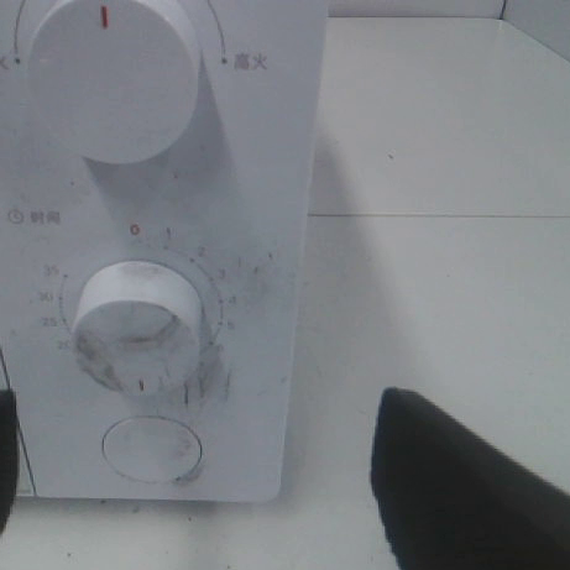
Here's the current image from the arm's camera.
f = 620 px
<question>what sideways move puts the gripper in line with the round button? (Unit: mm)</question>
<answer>Left 14mm.</answer>
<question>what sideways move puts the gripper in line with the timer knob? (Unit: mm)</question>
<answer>Left 15mm.</answer>
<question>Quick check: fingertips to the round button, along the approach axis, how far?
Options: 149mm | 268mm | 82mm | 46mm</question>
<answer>82mm</answer>
